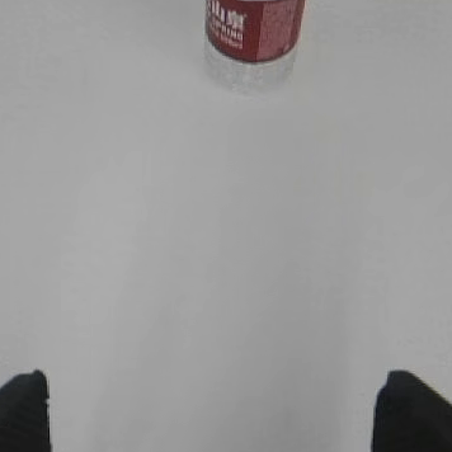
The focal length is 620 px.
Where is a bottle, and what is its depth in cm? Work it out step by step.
Pixel: (253, 15)
Edge pixels: (206, 34), (298, 37)
Apparent size = √((298 − 206)² + (37 − 34)²) = 92 px
Actual size ≈ 5.8 cm
Depth = focal length × actual size / apparent size = 620 × 5.8 / 92 = 39.1 cm
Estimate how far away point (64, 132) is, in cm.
41.3
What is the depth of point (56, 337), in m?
0.36
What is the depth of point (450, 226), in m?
0.39
